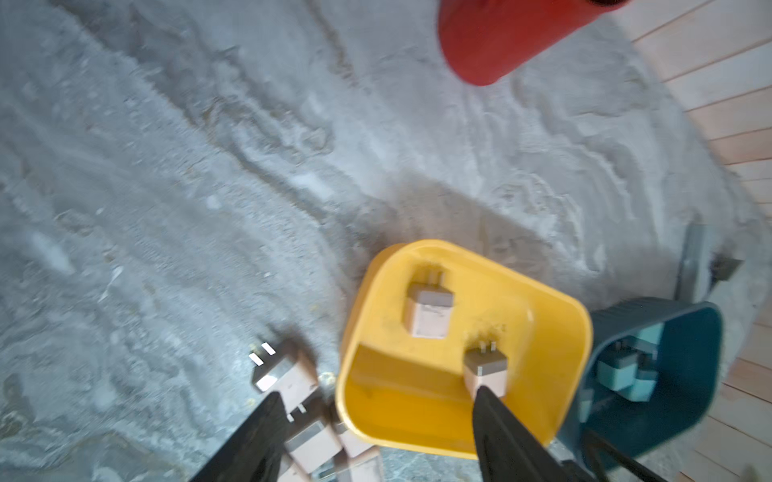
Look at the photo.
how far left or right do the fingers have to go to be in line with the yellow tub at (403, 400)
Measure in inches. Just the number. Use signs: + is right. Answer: 1.0
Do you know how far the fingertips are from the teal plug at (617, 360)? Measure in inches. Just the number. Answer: 15.9
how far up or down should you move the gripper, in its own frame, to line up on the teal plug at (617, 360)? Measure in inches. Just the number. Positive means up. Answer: -7.5
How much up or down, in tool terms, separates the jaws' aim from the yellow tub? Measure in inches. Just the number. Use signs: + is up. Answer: -6.8
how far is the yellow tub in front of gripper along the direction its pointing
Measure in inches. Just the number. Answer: 4.8
